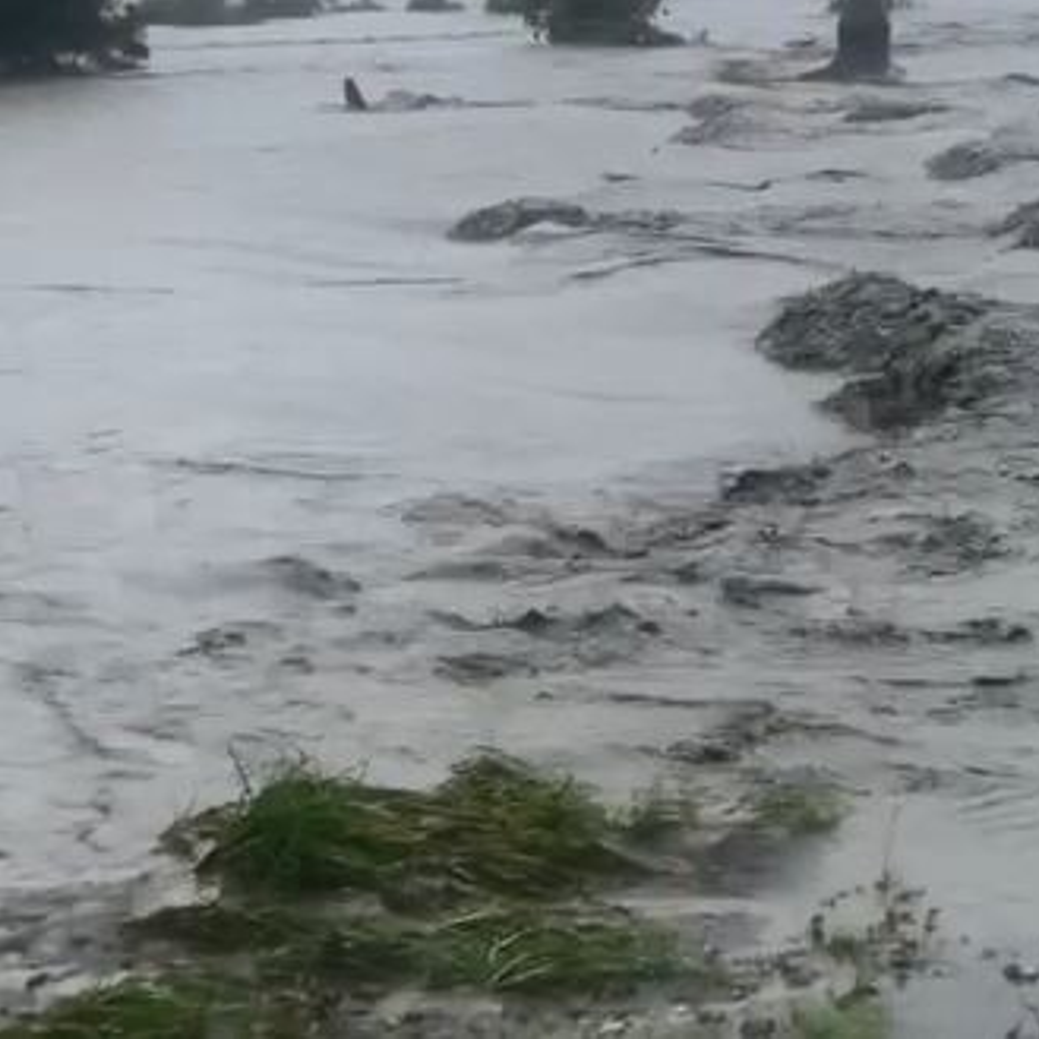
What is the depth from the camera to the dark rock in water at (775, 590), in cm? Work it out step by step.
Edge pixels: (720, 585), (818, 590)
Real span across the view ≈ 30.2 cm
Apparent span = √((818 − 720)² + (590 − 585)²) = 98 px
Focal length ≈ 2480 px
Distance from the camera = focal length × real span ÷ apparent span = 2480 × 30.2 ÷ 98 = 764.2 cm
